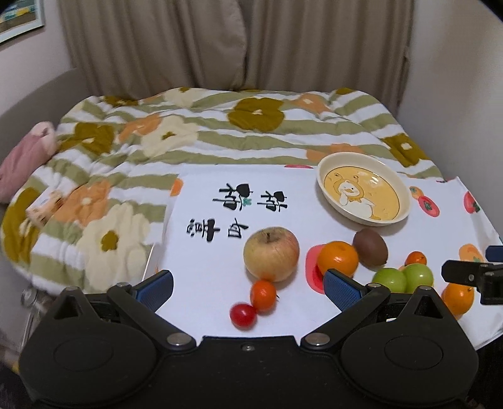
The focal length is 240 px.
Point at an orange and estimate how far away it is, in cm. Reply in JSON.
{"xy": [339, 256], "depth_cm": 28.9}
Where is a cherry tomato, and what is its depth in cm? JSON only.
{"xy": [243, 314], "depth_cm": 25.9}
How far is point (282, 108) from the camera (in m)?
0.950
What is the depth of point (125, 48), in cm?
102.0
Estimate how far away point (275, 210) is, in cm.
39.9
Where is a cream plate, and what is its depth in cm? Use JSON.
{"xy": [367, 192], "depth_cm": 41.9}
